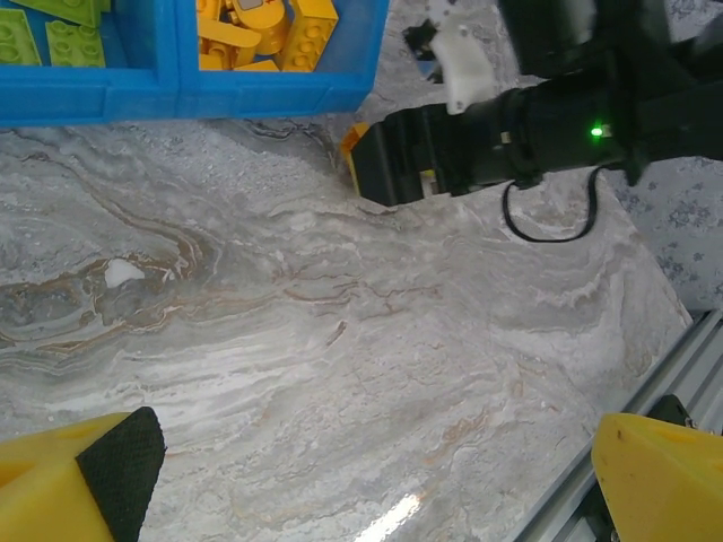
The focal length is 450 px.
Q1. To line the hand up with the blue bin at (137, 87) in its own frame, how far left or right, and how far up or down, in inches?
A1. 5.6 inches left and 2.3 inches up.

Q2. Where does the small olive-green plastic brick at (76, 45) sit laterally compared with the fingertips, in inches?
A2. 8.0 inches left.

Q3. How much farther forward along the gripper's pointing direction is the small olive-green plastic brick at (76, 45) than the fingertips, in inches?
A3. 10.5 inches.

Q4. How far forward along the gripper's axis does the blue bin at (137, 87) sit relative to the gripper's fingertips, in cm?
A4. 21.8 centimetres.

